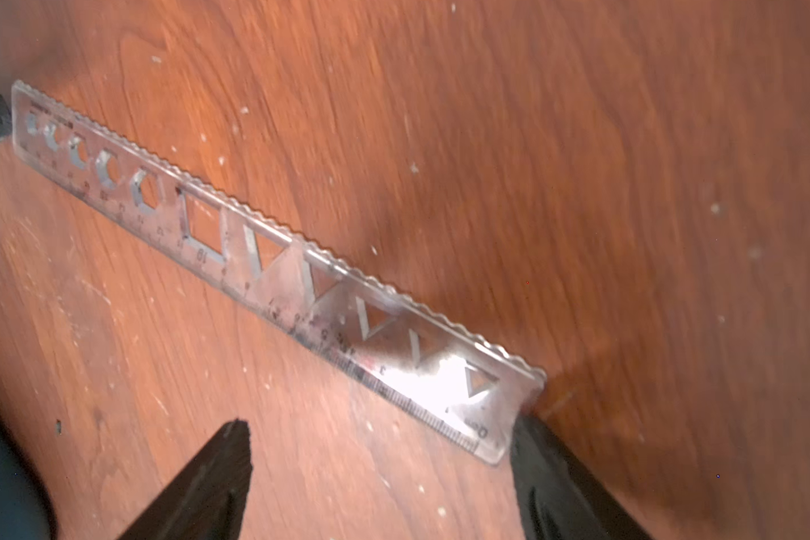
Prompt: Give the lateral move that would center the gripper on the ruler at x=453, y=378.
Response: Something like 1.6 cm to the right.

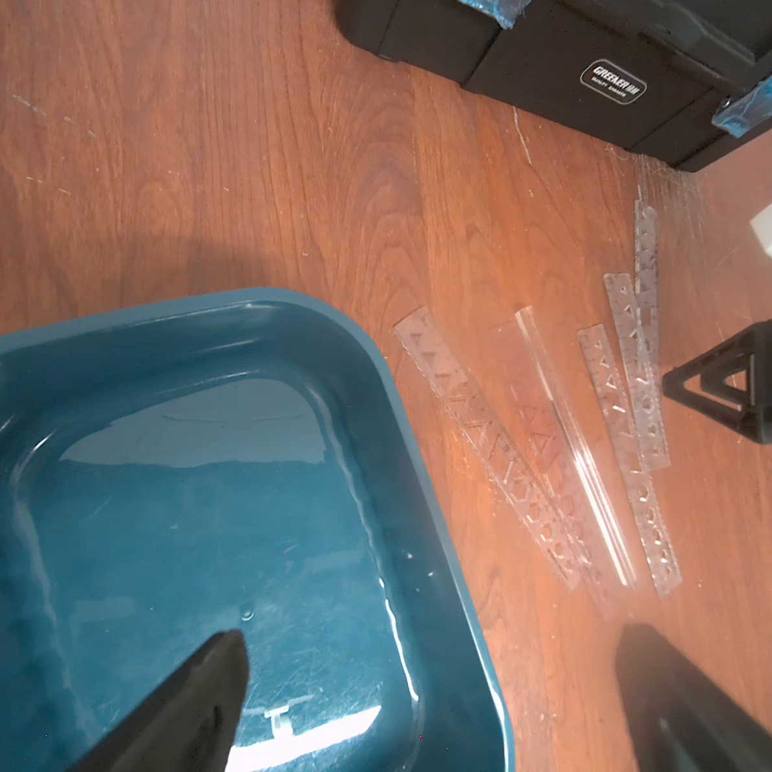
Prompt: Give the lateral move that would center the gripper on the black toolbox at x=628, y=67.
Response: Something like 13.8 cm to the right.

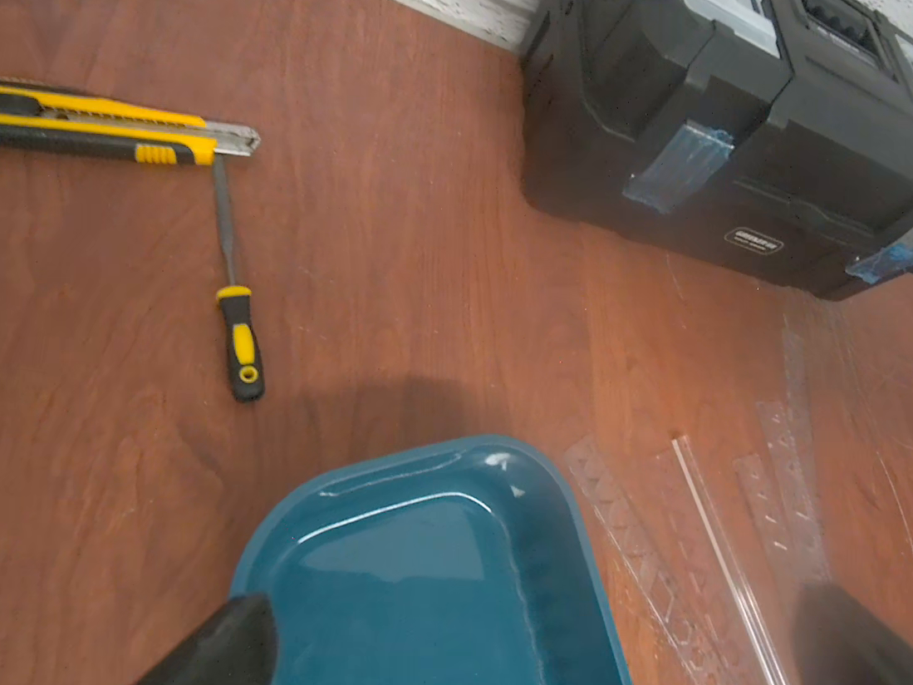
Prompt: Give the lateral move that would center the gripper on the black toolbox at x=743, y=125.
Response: Something like 13.6 cm to the right.

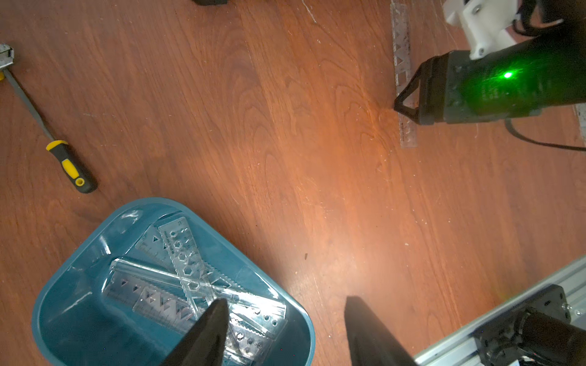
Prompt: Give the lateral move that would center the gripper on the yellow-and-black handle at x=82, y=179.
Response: Something like 22.5 cm to the left.

